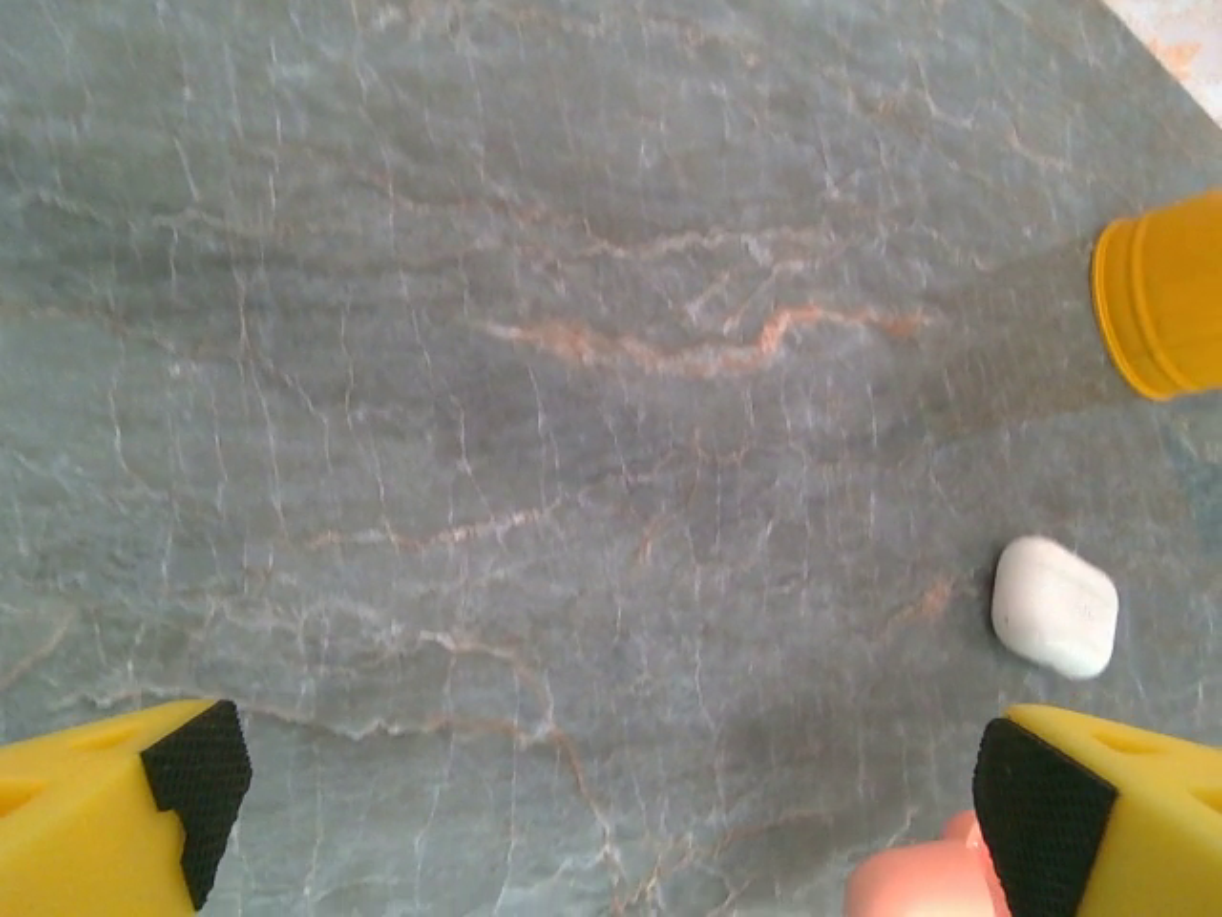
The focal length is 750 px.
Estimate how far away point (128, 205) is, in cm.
15.7
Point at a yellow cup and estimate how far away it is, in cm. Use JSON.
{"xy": [1165, 297], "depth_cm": 32.7}
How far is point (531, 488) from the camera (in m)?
0.195
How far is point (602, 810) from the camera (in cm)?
19.3
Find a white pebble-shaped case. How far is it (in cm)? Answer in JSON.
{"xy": [1054, 606], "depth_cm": 27.1}
